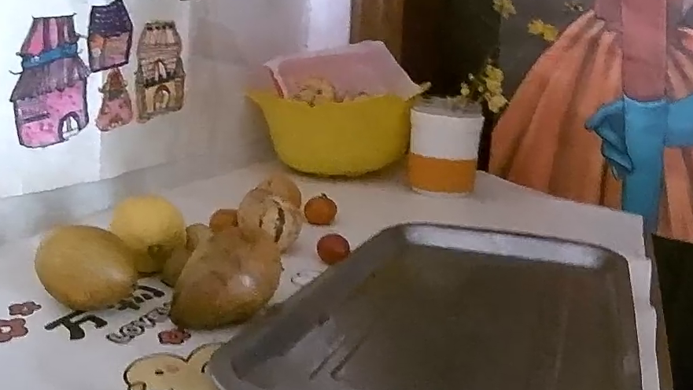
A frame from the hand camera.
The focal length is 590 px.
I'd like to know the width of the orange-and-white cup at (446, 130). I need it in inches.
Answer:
Maybe 3.0in.
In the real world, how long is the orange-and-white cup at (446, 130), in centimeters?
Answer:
It's 10.8cm long.
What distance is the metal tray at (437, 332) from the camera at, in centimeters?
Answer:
Roughly 34.7cm from the viewpoint.
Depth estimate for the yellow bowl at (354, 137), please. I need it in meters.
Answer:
It's about 0.642m away.
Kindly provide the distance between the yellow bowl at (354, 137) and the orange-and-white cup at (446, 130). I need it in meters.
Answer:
About 0.102m.
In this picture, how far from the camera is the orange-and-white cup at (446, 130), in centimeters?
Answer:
That's 61.3cm.
